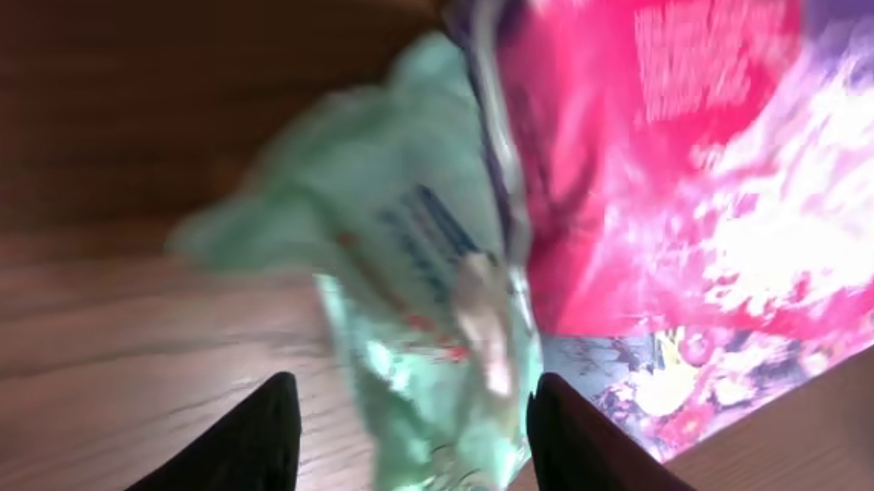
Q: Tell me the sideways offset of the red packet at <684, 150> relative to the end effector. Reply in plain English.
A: About 54 mm right.
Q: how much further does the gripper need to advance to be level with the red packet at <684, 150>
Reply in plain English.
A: Estimated 23 mm.
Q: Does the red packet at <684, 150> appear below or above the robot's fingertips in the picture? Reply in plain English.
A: In the picture, the red packet at <684, 150> is above the robot's fingertips.
